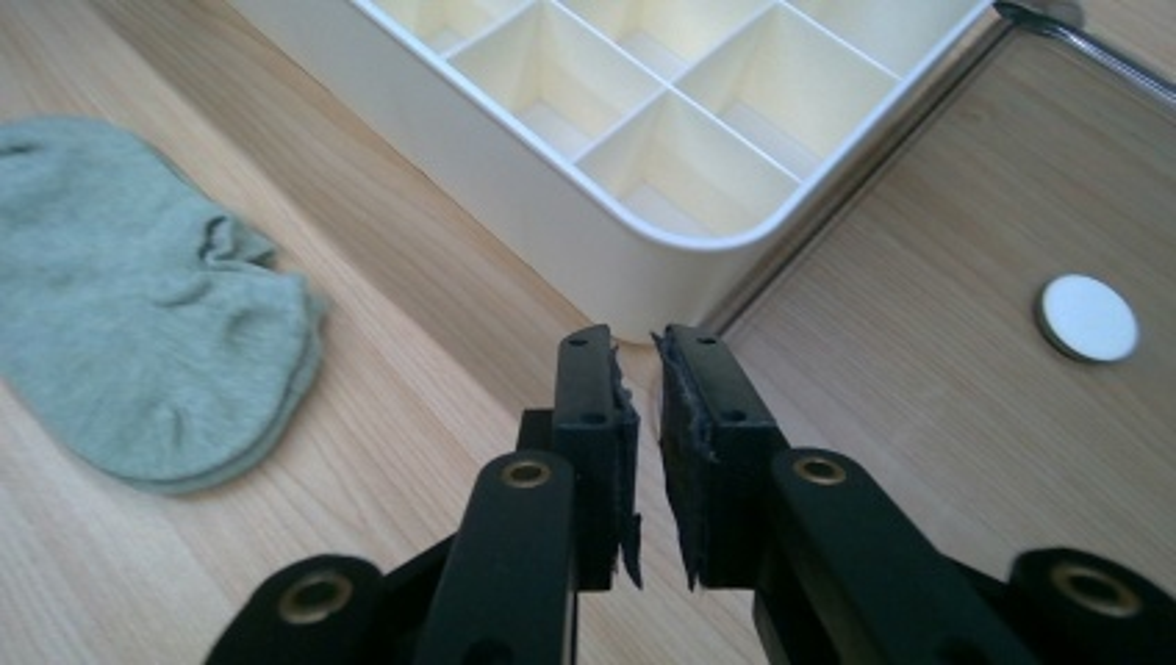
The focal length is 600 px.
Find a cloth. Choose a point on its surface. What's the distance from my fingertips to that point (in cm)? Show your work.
Where the fingertips would meet: at (634, 378), depth: about 11.2 cm
Cloth: at (162, 333), depth: about 19.8 cm
Ahead = object depth - fingertip depth = 19.8 - 11.2 = 8.6 cm
Right of the fingertips: about -14.9 cm
Down from the fingertips: about -0.8 cm
Straight-line distance = sqrt(ahead^2 + right^2 + down^2) = sqrt(8.6^2 + (-14.9)^2 + (-0.8)^2) = 17.2 cm
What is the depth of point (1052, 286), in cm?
23.1
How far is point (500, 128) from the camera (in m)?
0.15
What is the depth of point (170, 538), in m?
0.17
